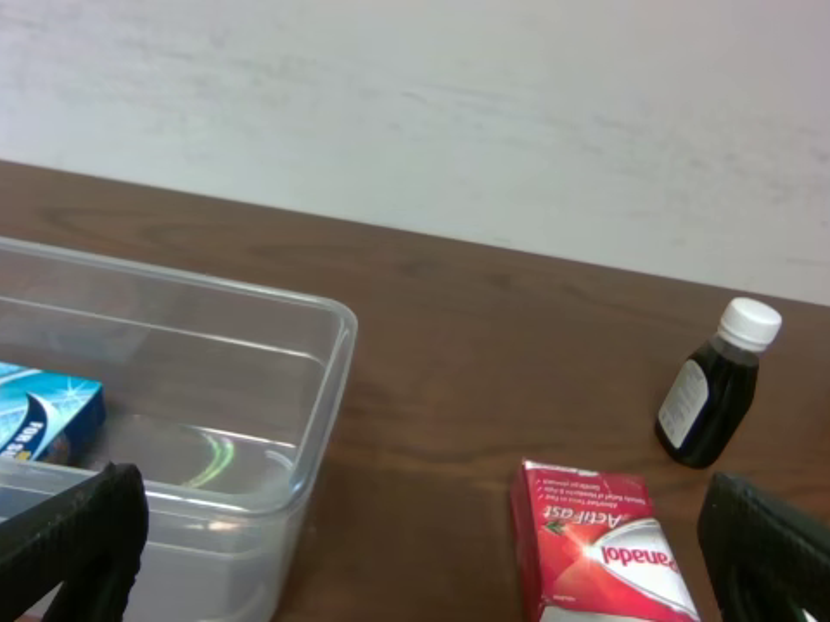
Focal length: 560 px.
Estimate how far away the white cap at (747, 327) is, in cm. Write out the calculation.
Real size ≈ 2.9 cm
Edges: (738, 346), (760, 302)
Size in the image = √((760 − 738)² + (346 − 302)²) = 49 px
Depth = focal length × real size ÷ size in the image = 560 × 2.9 ÷ 49 = 33.1 cm
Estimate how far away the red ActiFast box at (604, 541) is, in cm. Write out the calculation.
Real size ≈ 6.9 cm
Edges: (517, 541), (666, 541)
Size in the image = 666 − 517 = 149 px
Depth = focal length × real size ÷ size in the image = 560 × 6.9 ÷ 149 = 25.9 cm
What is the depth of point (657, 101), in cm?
53.8
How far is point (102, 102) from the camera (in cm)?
55.3
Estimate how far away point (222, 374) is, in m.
0.299
